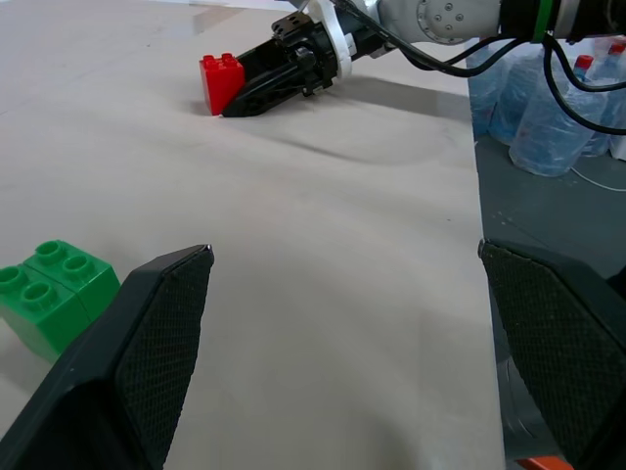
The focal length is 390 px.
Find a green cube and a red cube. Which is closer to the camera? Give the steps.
Green cube: at (49, 295), depth ≈ 13.2 cm
Red cube: at (220, 82), depth ≈ 29.7 cm
Compare the depths: 13.2 < 29.7
Closer: green cube
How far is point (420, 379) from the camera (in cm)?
15.7
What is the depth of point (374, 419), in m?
0.144
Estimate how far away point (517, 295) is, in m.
0.084
